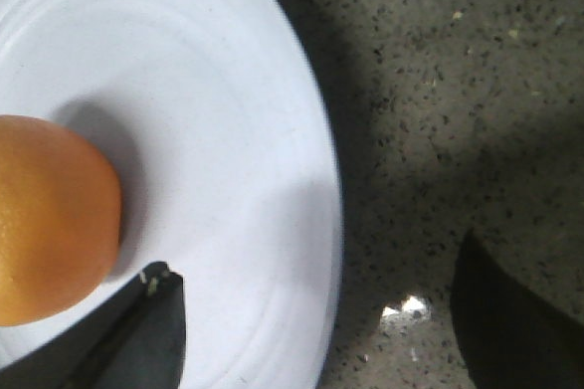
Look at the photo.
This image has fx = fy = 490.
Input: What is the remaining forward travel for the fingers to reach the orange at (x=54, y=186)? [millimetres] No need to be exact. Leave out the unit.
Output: 44
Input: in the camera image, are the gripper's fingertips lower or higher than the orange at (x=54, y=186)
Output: lower
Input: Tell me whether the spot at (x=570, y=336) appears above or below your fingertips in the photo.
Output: below
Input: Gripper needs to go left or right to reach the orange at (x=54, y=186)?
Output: left
